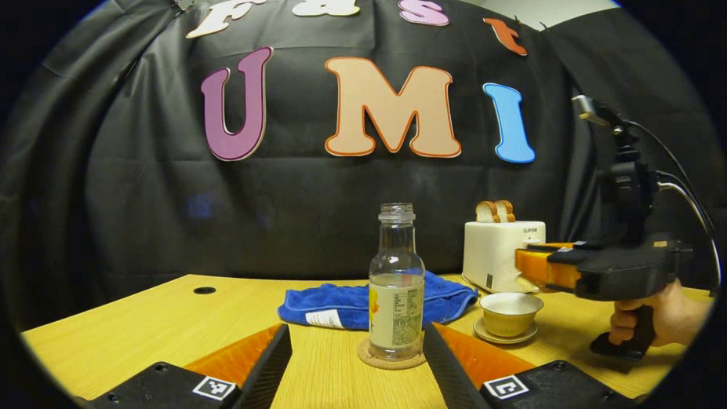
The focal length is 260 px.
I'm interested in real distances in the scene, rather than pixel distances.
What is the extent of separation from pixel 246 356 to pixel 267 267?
1.895 ft

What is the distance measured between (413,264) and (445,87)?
605 mm

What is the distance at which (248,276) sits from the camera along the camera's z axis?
61.6cm

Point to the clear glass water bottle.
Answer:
(397, 292)

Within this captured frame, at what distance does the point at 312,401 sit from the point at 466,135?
70.4cm

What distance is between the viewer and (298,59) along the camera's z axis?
0.58 meters

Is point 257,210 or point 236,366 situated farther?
point 257,210

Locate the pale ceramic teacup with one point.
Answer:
(510, 312)

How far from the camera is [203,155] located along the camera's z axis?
593 mm

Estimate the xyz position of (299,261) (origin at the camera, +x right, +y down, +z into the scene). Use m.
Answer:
(-0.170, 0.168, 0.631)

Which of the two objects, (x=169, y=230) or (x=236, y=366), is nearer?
(x=236, y=366)

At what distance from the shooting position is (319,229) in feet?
2.06

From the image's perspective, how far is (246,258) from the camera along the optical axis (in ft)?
2.02

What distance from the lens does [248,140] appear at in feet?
1.88

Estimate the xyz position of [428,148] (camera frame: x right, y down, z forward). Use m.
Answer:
(0.164, -0.161, 0.605)

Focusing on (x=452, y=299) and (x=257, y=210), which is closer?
(x=452, y=299)

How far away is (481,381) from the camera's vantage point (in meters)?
0.07

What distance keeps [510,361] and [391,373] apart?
193 mm

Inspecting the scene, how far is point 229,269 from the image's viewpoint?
60.8cm
